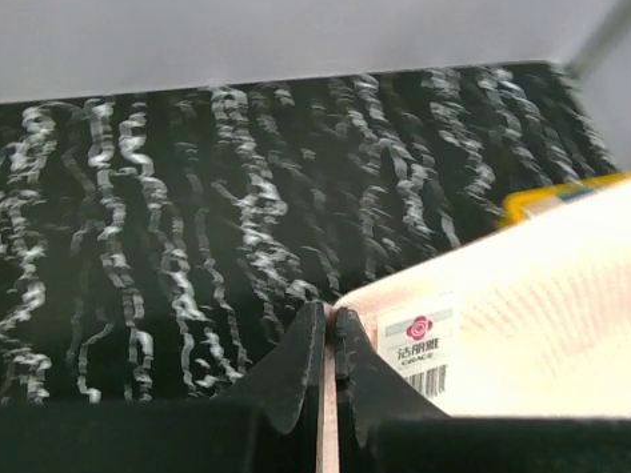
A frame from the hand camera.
Q1. Is pixel (480, 189) more in the foreground than pixel (291, 348)? Yes or no?
A1. no

Q2. Which is further off, pixel (308, 72) or pixel (124, 300)?
A2. pixel (308, 72)

Q3. How far is pixel (478, 36) from me, looking through this camera?
A3. 81.5 cm

Q4. I wonder if pixel (371, 104) is further away from the camera than pixel (159, 177). Yes or no?
A4. yes

Q5. how far pixel (371, 104) from pixel (159, 177)
A5. 32.9 cm

Q6. Q: distance between pixel (480, 189) and pixel (308, 72)?
A6. 30.6 cm

